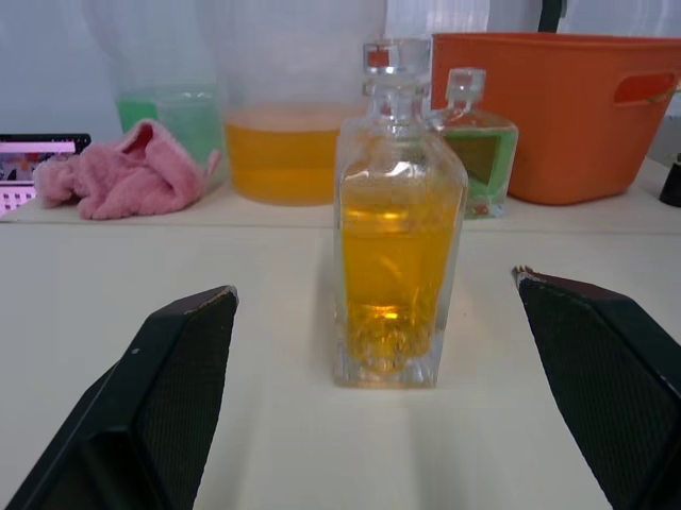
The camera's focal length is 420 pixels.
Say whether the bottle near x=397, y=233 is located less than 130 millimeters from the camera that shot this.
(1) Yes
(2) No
2
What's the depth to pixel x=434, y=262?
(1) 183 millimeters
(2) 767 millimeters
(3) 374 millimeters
1
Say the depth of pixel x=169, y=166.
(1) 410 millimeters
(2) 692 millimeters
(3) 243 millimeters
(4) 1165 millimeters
1
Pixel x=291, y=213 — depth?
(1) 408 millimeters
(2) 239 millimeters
1
